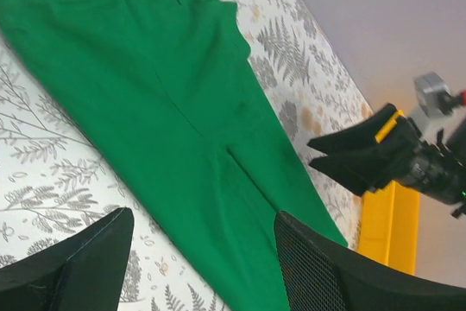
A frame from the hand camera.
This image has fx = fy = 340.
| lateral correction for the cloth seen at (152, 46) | Left |
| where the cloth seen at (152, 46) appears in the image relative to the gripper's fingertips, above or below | Above |
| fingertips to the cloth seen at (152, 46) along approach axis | 211 mm |
